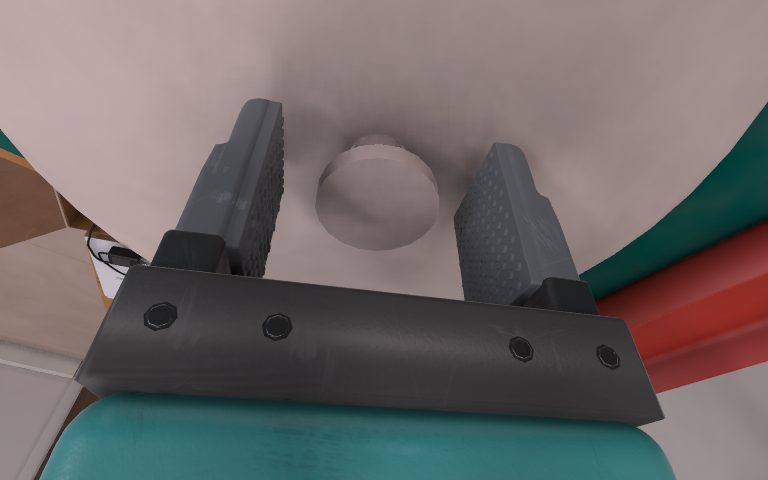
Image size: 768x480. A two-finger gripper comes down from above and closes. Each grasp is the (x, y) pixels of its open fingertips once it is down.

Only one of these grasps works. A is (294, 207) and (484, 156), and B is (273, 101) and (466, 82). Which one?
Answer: A

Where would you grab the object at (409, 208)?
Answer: [[293, 168], [465, 169]]

